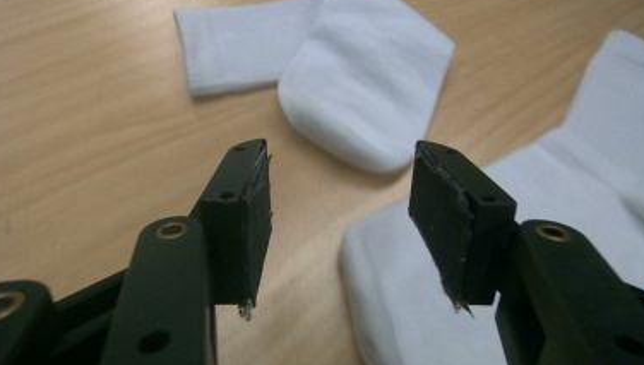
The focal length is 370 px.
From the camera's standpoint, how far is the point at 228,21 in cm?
23.4

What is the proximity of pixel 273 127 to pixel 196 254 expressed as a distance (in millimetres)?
134

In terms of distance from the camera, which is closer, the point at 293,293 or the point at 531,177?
the point at 293,293

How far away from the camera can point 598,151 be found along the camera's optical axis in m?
0.19

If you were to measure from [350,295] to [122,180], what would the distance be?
118 millimetres

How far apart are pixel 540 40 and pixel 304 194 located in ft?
0.63

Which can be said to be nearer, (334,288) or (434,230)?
(434,230)

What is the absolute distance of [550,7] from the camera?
261 millimetres

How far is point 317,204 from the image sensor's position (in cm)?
17.5

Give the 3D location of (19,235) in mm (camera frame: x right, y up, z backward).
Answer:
(-131, -23, -158)

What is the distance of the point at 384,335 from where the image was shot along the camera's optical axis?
0.481 ft

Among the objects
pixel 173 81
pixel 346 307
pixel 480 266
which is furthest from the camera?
pixel 173 81

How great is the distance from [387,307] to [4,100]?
0.726 ft

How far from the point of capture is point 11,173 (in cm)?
17.2

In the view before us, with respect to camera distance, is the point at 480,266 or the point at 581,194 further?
the point at 581,194

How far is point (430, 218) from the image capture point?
0.321ft

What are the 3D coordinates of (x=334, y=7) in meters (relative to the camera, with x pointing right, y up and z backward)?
(0.007, 0.101, -0.215)

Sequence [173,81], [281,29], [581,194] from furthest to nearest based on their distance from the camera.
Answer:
[281,29]
[173,81]
[581,194]

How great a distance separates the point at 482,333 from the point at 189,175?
0.15 m

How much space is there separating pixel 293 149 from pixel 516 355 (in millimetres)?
138

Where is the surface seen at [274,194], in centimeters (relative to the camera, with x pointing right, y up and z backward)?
(-2.2, -0.6, -17.6)

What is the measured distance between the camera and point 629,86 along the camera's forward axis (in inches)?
8.54

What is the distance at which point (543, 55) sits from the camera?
23.6 cm
